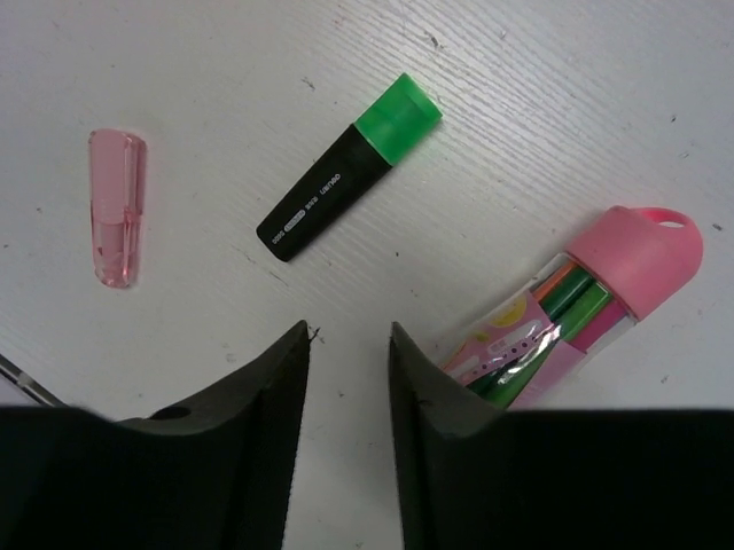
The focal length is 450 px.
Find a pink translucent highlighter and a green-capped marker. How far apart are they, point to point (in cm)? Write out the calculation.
Pink translucent highlighter: at (116, 151), depth ≈ 23.1 cm
Green-capped marker: at (404, 115), depth ≈ 19.7 cm
Difference in the image plane ≈ 14.7 cm
Depth difference = 23.1 − 19.7 = 3.4 cm
Straight-line distance = √(difference in the image plane² + depth difference²) = √(14.7² + 3.4²) = 15.1 cm
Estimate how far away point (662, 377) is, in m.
0.21
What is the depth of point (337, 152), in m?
0.21
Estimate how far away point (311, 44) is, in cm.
21.3
